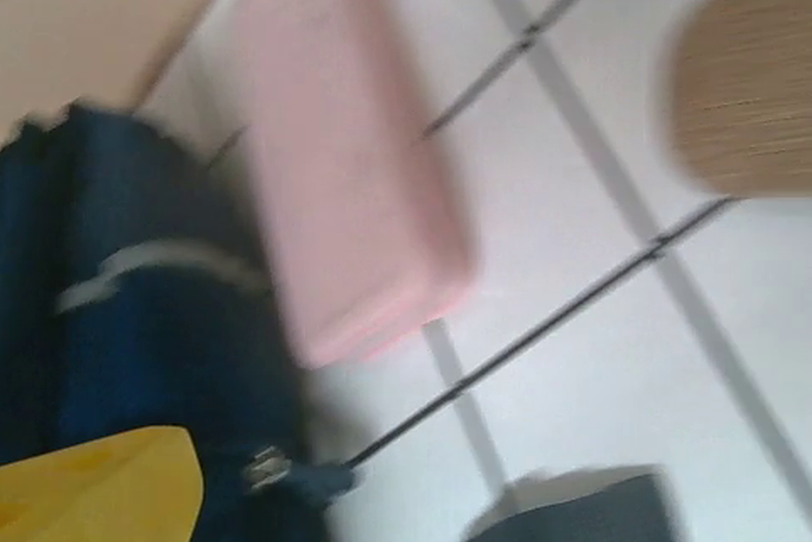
Prompt: Given the gripper's current pointing direction, how far ahead of the fingertips is the pink case at column 348, row 173 (inches)? Just the number.
Response: 7.6

Prompt: How far do I need to slide sideways to line up with the pink case at column 348, row 173 (inches)?
Response: 2.8 left

